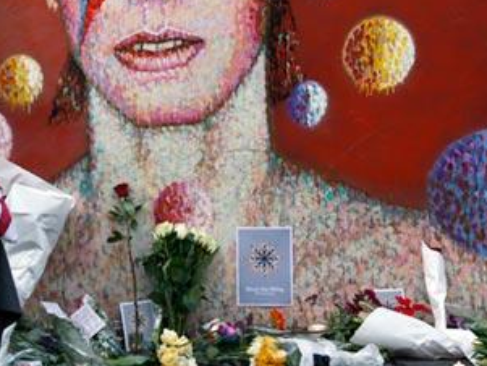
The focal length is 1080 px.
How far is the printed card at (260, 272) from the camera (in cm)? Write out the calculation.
Edges: (264, 227), (264, 308)
True size: about 39.8 cm
Size in pixels = 308 - 227 = 81 px
Distance from the camera = focal length * true size / size in pixels = 1080 * 39.8 / 81 = 530.7 cm
